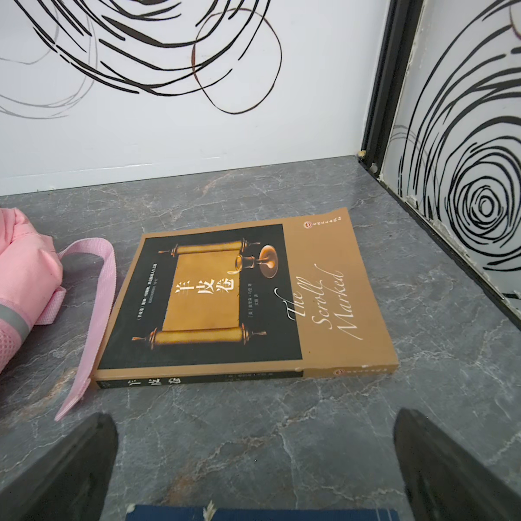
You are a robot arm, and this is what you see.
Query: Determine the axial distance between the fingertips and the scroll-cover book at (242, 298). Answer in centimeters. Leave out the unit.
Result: 13.9
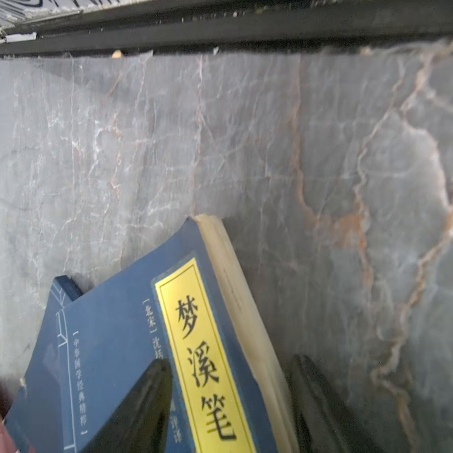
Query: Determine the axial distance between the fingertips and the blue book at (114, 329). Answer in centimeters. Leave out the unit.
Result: 3.0
